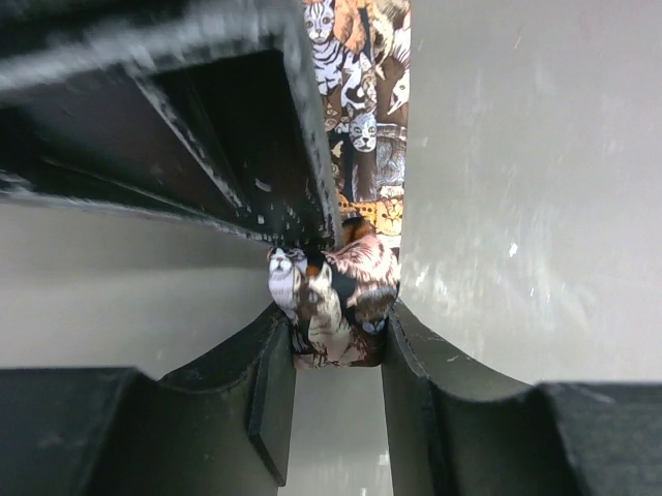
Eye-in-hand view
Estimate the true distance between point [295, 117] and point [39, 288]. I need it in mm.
I get 138 mm.
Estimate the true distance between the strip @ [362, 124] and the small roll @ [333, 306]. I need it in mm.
I get 50 mm.
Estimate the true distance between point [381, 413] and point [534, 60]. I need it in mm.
I get 144 mm.
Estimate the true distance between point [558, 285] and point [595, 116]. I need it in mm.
I get 65 mm.
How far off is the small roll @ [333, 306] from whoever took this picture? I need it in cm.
11.3 cm from the camera.
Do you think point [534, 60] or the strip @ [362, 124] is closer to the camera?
The strip @ [362, 124], it seems.
